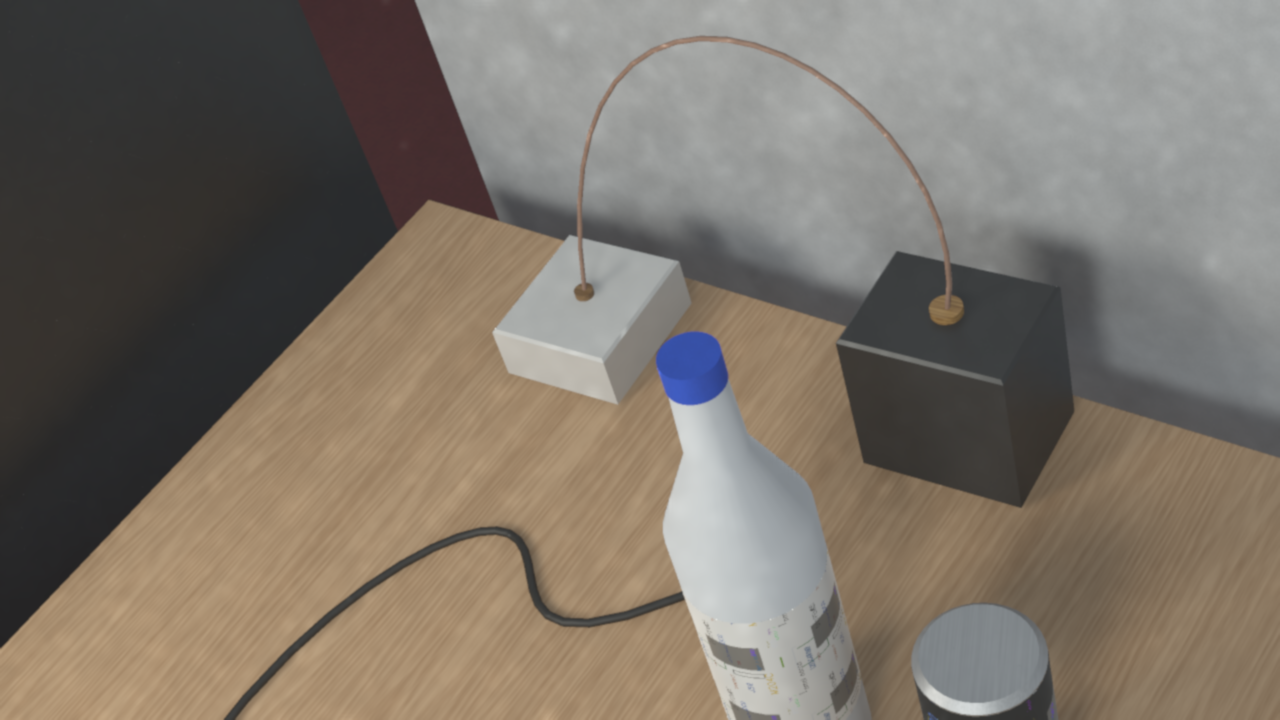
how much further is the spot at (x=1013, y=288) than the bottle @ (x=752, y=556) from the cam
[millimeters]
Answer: 201 mm
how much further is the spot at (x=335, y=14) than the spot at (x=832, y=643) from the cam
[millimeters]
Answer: 2134 mm
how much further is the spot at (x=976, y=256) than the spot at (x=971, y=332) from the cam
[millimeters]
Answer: 166 mm
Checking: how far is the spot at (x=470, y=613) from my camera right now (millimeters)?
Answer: 1191 mm
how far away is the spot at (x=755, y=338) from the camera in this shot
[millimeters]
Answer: 1300 mm
